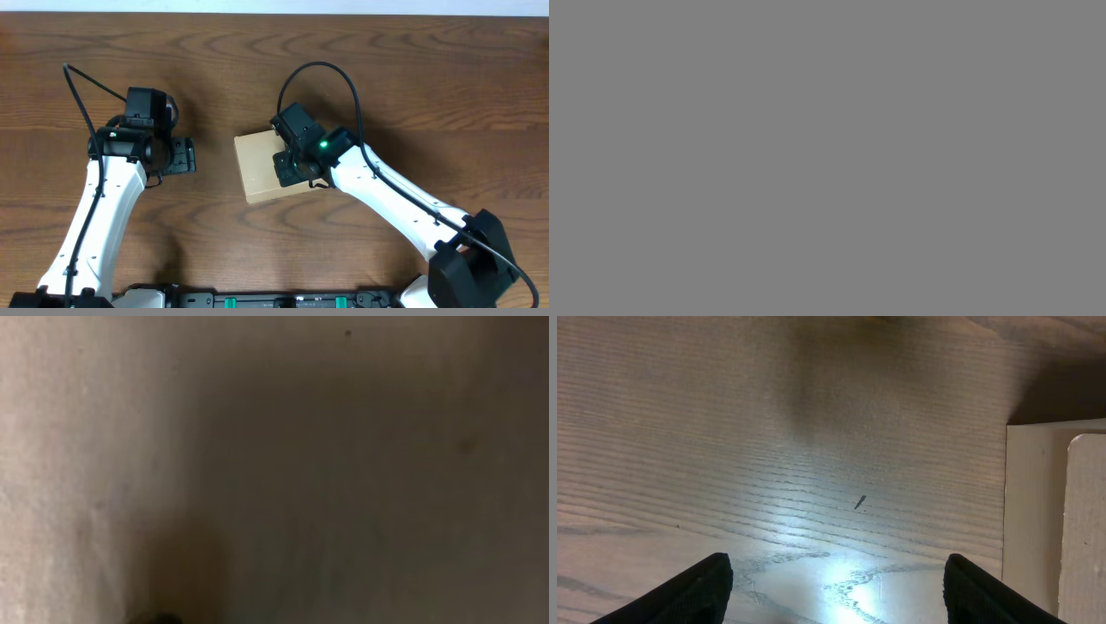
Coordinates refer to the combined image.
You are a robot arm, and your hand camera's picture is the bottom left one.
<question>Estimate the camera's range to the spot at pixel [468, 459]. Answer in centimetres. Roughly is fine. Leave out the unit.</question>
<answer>9</answer>
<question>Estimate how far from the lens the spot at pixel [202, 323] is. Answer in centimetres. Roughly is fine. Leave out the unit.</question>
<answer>9</answer>
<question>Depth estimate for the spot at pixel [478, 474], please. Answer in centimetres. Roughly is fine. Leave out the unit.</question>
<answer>9</answer>
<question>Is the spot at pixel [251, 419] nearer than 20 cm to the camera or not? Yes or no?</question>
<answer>yes</answer>
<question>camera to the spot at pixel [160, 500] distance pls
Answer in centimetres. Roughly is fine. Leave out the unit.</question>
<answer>10</answer>
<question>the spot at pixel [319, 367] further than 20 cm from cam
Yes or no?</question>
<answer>no</answer>
